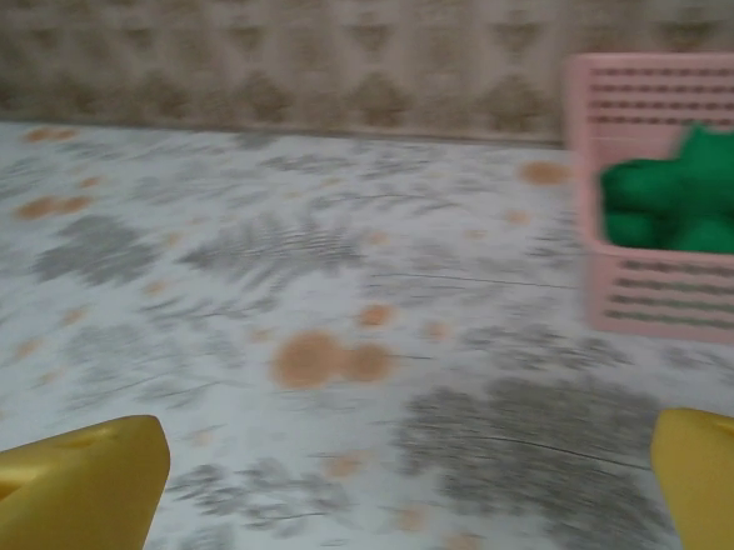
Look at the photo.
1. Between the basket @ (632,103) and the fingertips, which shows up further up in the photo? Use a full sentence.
The basket @ (632,103) is further up in the photo.
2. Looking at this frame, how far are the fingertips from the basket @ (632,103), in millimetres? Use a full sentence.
Right now, the basket @ (632,103) is 439 mm from the gripper tips.
